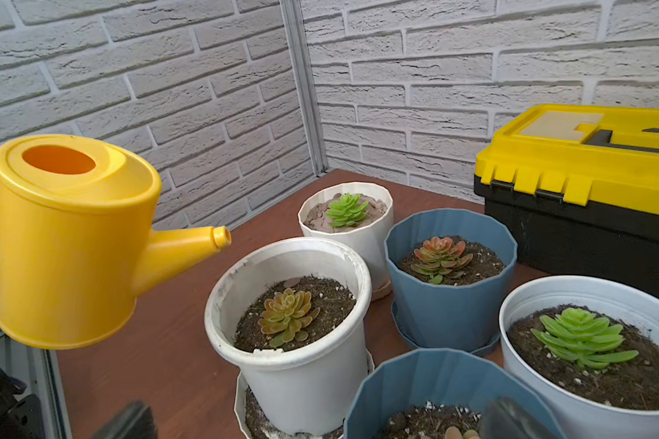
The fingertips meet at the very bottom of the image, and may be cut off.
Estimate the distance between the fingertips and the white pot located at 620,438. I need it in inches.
~9.7in.
